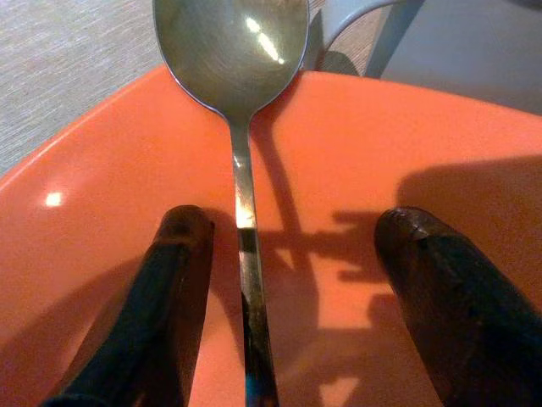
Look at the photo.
From the camera's viewpoint, the farther of the surface at x=124, y=51 and the metal spoon at x=241, y=127 is the surface at x=124, y=51.
From where the picture was taken, the surface at x=268, y=108 is about 97 millimetres away.
The image puts the surface at x=115, y=23 at a depth of 193 millimetres.
The distance between the lens and the surface at x=173, y=185 is 97 millimetres.
The metal spoon at x=241, y=127 and the surface at x=124, y=51 are 127 millimetres apart.
